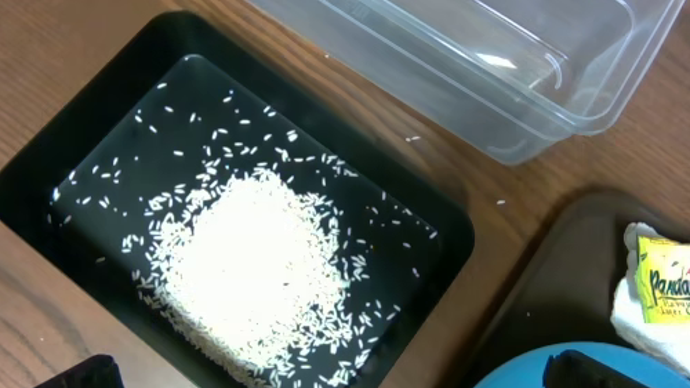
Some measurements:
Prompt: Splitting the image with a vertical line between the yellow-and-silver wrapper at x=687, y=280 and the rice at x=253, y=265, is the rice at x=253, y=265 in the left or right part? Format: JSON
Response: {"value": "left"}

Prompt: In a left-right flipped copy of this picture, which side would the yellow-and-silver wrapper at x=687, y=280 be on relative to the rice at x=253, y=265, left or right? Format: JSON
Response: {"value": "left"}

